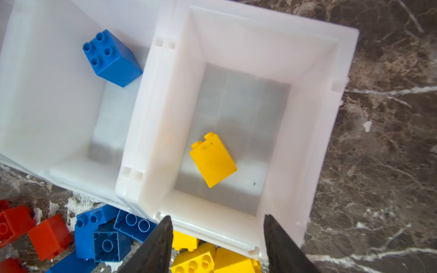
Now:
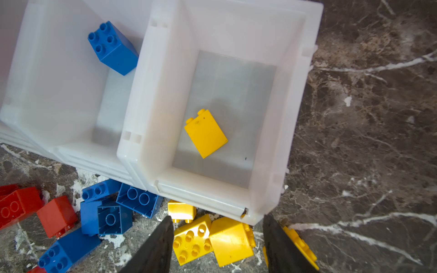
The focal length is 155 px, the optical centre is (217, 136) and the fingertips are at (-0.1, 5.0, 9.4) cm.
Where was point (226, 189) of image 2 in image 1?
[233, 219]
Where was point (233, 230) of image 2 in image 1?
[240, 266]
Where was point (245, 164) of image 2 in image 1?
[254, 189]
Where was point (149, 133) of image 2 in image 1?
[152, 167]
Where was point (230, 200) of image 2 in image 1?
[239, 237]
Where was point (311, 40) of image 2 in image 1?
[343, 72]
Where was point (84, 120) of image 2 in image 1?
[78, 136]
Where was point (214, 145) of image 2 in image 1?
[222, 174]
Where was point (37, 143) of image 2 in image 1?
[25, 167]
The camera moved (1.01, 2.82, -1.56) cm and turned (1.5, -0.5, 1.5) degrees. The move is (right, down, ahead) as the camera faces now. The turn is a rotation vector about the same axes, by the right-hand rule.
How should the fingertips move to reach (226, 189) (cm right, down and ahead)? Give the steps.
Match in image 1: (233, 219)
Lens distortion: small
Corrected for the turn = (233, 219) rotated by (-1.5, 0.5, -1.5) degrees = (237, 224)
Shift in y = 224 - 189 = 35 px
Pixels from centre = 224 - 136 = 88 px
Depth = (focal length * move down - pixels from centre * move ahead) / shift = (155 * 2.82 - 88 * (-1.56)) / 35 = (437.1 - (-137.28)) / 35 = 574.38 / 35 = 16.4 cm
Right of the camera ~ 1.0 cm
Down from the camera ~ 5.3 cm
From the fingertips = (right, down, depth) - fingertips = (1.0, 5.3, 16.4) - (-0.1, 5.0, 9.4) = (1.1, 0.3, 7.0) cm
Is that point where the fingertips would close? no
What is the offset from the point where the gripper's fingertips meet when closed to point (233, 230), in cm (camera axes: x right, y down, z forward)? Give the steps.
Match in image 1: (240, 266)
Lens distortion: small
Corrected for the turn = (240, 266) rotated by (-1.5, 0.5, -1.5) degrees = (245, 273)
Shift in y = 273 - 230 = 43 px
Pixels from centre = 273 - 136 = 137 px
Depth = (focal length * move down - pixels from centre * move ahead) / shift = (155 * 2.82 - 137 * (-1.56)) / 43 = (437.1 - (-213.72)) / 43 = 650.82 / 43 = 15.1 cm
Right of the camera ~ 1.6 cm
Down from the camera ~ 8.7 cm
From the fingertips = (right, down, depth) - fingertips = (1.6, 8.7, 15.1) - (-0.1, 5.0, 9.4) = (1.7, 3.7, 5.7) cm
Is that point where the fingertips would close? no
